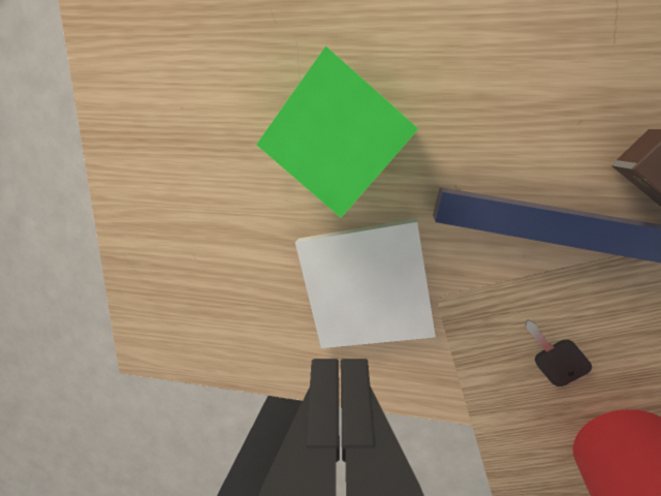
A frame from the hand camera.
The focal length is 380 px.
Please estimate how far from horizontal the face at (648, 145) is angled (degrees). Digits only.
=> 89
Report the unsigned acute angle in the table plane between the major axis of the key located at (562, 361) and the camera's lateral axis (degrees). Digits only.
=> 48
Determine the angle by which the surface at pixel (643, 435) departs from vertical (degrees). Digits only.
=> 3
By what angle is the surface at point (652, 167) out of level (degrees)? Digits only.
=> 0
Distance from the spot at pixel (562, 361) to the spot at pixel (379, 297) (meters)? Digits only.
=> 0.125
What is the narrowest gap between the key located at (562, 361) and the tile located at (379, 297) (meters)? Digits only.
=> 0.057
